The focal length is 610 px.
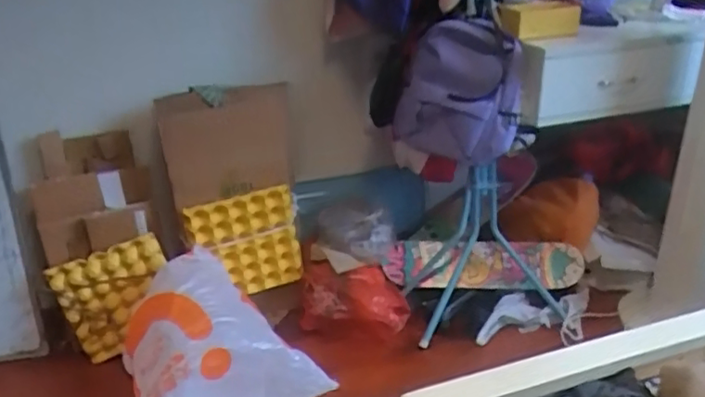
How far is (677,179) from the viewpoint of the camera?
156.4 centimetres

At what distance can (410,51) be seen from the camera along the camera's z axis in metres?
1.545

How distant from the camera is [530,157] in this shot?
176.9 centimetres

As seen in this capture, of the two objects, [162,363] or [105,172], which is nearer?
[162,363]

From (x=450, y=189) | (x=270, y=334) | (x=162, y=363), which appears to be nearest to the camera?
(x=162, y=363)

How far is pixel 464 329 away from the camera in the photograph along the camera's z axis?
5.543 feet

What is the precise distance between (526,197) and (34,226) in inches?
56.28

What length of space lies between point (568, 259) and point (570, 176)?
0.343m

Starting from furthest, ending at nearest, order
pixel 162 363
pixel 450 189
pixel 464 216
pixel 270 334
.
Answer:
pixel 450 189
pixel 464 216
pixel 270 334
pixel 162 363

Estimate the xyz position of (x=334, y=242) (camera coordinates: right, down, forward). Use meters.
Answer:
(-0.053, 0.130, 1.813)

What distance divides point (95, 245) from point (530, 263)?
1224 millimetres

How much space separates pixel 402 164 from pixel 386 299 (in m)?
0.392

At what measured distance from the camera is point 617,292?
1.812 meters

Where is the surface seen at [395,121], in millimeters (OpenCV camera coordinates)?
(118, -213, 1686)

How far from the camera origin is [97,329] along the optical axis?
163.9 cm

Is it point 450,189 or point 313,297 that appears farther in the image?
point 450,189

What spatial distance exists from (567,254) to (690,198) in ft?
1.198

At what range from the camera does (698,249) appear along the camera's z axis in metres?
1.591

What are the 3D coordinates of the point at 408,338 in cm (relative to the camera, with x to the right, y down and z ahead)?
(16.6, 41.3, 181.8)

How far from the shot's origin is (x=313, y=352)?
1.738m

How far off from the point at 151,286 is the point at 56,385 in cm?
32.4

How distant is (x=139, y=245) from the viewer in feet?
5.403
